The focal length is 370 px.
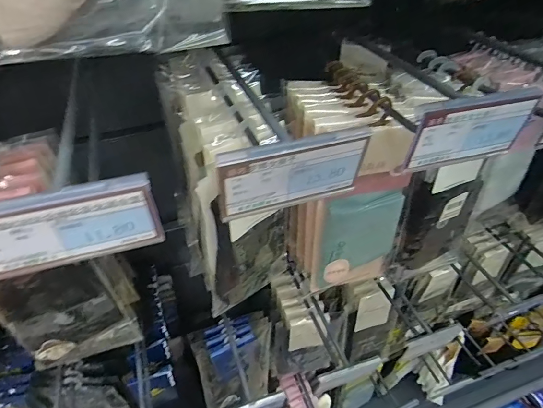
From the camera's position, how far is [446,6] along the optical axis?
373mm

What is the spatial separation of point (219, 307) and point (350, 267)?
0.152 m

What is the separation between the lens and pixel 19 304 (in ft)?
1.001

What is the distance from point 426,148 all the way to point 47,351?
0.387 metres

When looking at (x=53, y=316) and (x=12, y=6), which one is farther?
(x=53, y=316)

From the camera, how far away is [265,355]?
633mm

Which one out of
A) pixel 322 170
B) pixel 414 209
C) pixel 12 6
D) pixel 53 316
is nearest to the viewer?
pixel 12 6

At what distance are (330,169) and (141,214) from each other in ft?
0.324

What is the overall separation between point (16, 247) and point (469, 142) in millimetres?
244

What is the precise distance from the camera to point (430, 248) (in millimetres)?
428

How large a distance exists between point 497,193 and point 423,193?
0.193m

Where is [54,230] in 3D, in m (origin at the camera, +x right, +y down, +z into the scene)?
(-0.095, 0.012, 0.159)

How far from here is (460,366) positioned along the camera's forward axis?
0.952 metres

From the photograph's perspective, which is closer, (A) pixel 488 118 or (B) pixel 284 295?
(A) pixel 488 118

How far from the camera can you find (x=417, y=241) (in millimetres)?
415

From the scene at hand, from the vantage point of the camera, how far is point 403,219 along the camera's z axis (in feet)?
1.303

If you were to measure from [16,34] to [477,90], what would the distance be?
33.5cm

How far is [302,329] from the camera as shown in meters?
0.572

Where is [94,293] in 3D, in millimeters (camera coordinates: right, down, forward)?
(-159, 80, 327)

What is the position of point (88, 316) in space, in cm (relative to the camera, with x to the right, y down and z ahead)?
(-17.4, 10.7, 34.5)

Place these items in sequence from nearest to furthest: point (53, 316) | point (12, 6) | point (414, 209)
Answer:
point (12, 6) → point (53, 316) → point (414, 209)

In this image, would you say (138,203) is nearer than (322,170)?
Yes

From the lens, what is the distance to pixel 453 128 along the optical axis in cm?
20.5
